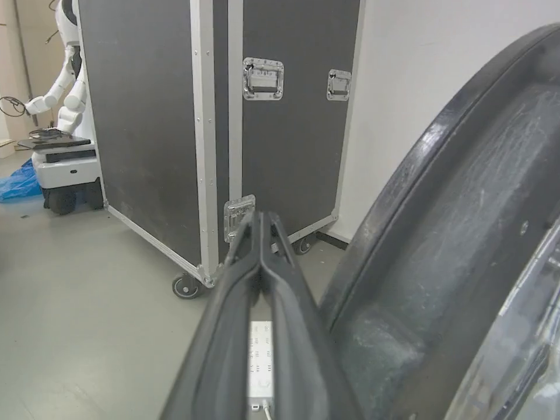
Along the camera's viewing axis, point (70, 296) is 100 cm out.
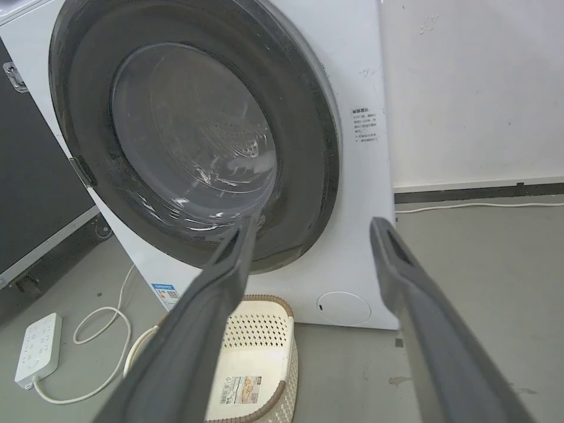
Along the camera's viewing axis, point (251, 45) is 33 cm out.
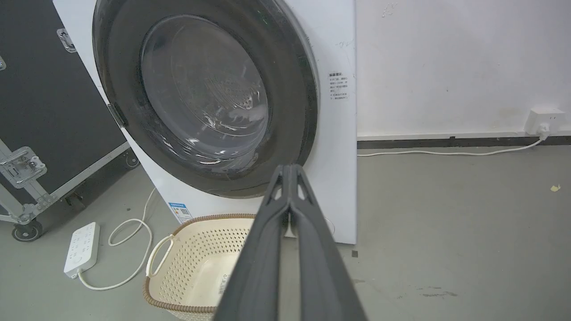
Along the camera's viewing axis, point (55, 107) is 90 cm out.
